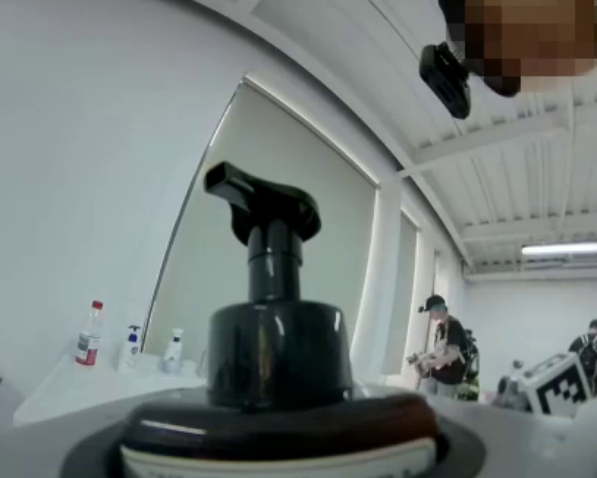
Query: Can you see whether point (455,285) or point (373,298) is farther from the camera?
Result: point (455,285)
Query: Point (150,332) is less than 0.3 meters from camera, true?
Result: Nope.
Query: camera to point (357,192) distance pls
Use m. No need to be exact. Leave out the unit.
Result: 2.0
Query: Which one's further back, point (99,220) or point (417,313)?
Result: point (417,313)
